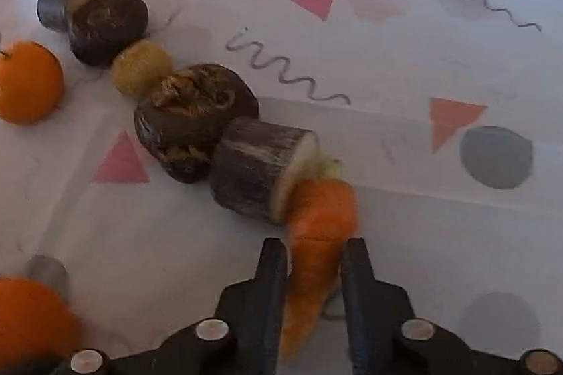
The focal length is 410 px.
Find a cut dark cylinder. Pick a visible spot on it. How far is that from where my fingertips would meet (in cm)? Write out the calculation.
Where the fingertips would meet: pixel (316, 254), depth ≈ 12.9 cm
Cut dark cylinder: pixel (260, 158), depth ≈ 12.1 cm
Ahead = object depth - fingertip depth = 12.1 - 12.9 = -0.8 cm
Right of the fingertips ≈ -1.7 cm
Down from the fingertips ≈ -3.1 cm
Straight-line distance = √(ahead² + right² + down²) = √((-0.8)² + (-1.7)² + (-3.1)²) = 3.6 cm
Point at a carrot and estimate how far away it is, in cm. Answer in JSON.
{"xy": [323, 210], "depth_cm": 12.1}
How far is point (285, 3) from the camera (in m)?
0.202
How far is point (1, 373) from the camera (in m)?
0.076
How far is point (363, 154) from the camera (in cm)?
15.3
